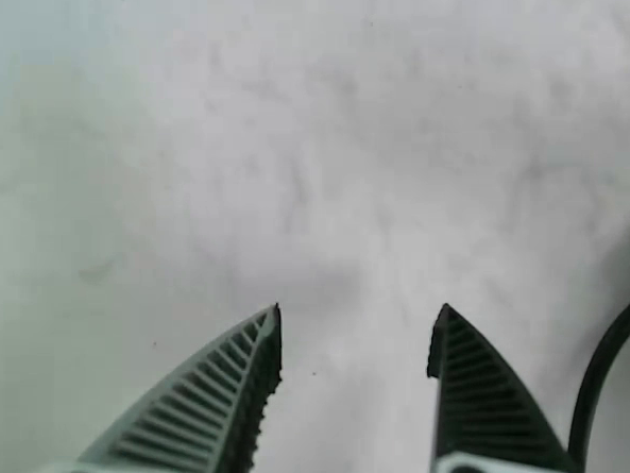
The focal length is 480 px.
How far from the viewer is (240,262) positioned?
0.162 metres

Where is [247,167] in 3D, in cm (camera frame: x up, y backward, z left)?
(2.3, -16.2, 2.3)

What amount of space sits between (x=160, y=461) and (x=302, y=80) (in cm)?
12.2

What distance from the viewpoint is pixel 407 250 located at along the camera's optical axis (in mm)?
154

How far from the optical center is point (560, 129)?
0.148m

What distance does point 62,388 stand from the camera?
0.169m

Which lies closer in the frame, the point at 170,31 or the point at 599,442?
the point at 599,442

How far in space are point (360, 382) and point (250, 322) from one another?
5.6 centimetres

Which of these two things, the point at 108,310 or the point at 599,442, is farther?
the point at 108,310

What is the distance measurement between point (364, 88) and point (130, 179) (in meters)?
0.087

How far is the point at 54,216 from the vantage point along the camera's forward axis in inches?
6.77

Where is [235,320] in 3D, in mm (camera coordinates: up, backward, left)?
(-28, -161, 27)

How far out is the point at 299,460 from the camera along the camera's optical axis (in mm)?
157

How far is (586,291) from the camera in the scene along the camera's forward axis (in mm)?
145

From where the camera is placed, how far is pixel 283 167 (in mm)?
161

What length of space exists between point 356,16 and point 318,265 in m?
0.083

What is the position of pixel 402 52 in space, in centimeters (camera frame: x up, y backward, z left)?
(6.0, -15.6, -2.8)

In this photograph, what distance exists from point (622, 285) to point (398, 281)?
65mm

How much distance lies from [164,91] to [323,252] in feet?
0.260

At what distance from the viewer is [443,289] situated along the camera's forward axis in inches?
5.96
